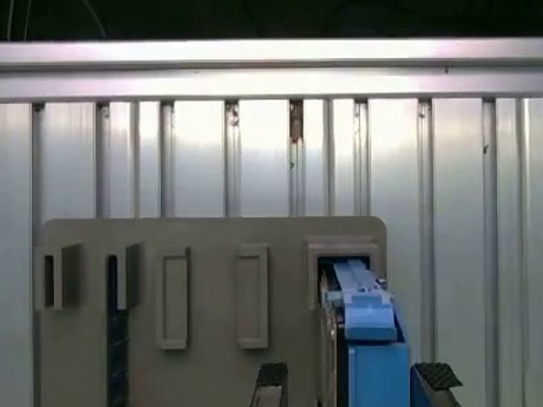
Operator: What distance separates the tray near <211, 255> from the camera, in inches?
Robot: Close to 13.2 in.
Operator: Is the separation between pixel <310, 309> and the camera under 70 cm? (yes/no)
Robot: Yes.
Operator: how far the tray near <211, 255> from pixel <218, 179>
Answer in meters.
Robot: ~0.047 m
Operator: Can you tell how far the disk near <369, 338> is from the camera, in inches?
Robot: The depth is 7.0 in.
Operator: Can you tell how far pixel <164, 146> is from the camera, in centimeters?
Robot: I'd say 34.7 cm.
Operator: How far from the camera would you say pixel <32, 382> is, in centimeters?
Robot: Its depth is about 35.2 cm.
